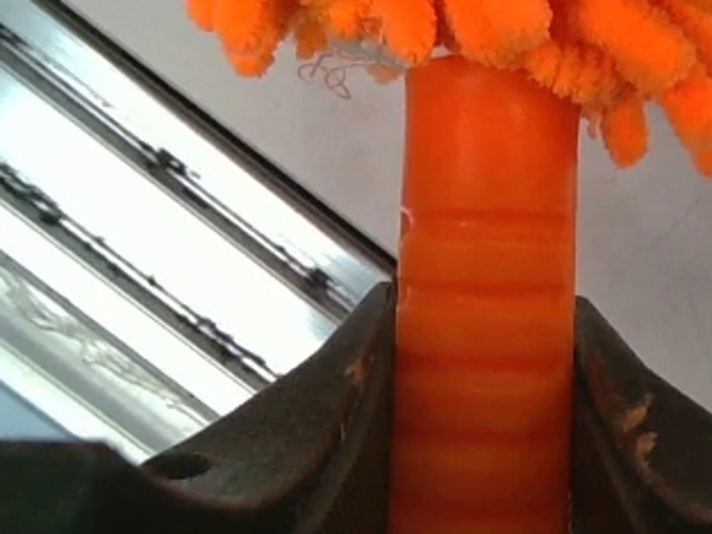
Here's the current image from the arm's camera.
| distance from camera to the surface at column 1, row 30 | 26.1 centimetres |
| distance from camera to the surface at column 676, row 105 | 11.1 centimetres |
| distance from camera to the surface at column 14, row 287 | 26.3 centimetres |
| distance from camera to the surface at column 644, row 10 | 10.3 centimetres |
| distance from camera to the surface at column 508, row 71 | 11.2 centimetres |
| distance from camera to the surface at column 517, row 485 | 11.3 centimetres |
